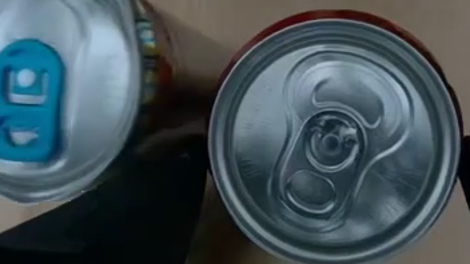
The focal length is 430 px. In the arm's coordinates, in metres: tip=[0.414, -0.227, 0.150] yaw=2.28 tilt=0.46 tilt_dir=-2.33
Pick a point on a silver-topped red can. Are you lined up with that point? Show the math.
Silver-topped red can: at (334, 140)
Going straight down, the gripper lands at: (338, 157)
Offset right in the image ≈ -0.002 m
Offset up in the image ≈ 0.004 m
Image right, in the arm's axes = (cos(yaw), sin(yaw)) = (cos(2.28), sin(2.28)) = (-0.651, 0.759)
Image up, in the arm's axes = (-sin(yaw), cos(yaw)) = (-0.759, -0.651)
Move = offset right · image right + offset up · image up = -0.002 · (-0.651, 0.759) + 0.004 · (-0.759, -0.651) = (-0.002, -0.004) m
Goal = tip + move = (0.414, -0.227) + (-0.002, -0.004) = (0.412, -0.231) m
Length of the move = √((-0.002)² + (-0.004)²) = 0.004 m
Lined up (within 0.02 m)? 0.004 < 0.02, so yes
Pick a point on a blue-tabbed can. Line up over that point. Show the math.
Blue-tabbed can: at (26, 80)
Going straight down, the gripper lands at: (338, 157)
Offset right in the image ≈ -0.064 m
Offset up in the image ≈ 0.017 m
Image right, in the arm's axes = (cos(yaw), sin(yaw)) = (cos(2.28), sin(2.28)) = (-0.651, 0.759)
Image up, in the arm's axes = (-sin(yaw), cos(yaw)) = (-0.759, -0.651)
Move = offset right · image right + offset up · image up = -0.064 · (-0.651, 0.759) + 0.017 · (-0.759, -0.651) = (0.029, -0.060) m
Goal = tip + move = (0.414, -0.227) + (0.029, -0.060) = (0.443, -0.287) m
Length of the move = √(0.029² + (-0.060)²) = 0.067 m
Already lined up (within 0.02 m)? 0.067 ≥ 0.02, so no
